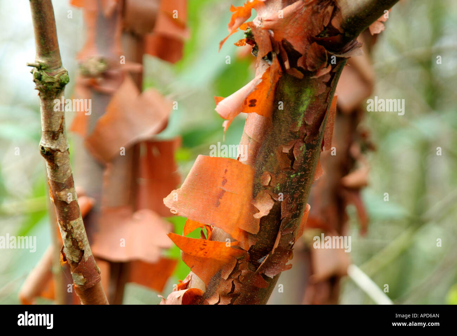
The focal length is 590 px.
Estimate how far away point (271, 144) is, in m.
0.41
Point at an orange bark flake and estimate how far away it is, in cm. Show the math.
Location: (218, 196)
Endpoints: (185, 179), (258, 220)
Apparent size = sqrt((258 - 185)**2 + (220 - 179)**2) = 84 px
Actual size ~ 5.9 cm
Depth = focal length * actual size / apparent size = 590 * 5.9 / 84 = 41.4 cm
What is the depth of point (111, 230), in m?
0.60
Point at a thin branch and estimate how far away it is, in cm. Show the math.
Location: (368, 285)
Endpoints: (347, 267), (392, 304)
Apparent size = sqrt((392 - 347)**2 + (304 - 267)**2) = 58 px
Actual size ~ 7.1 cm
Depth = focal length * actual size / apparent size = 590 * 7.1 / 58 = 72.2 cm
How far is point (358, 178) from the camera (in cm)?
75.8
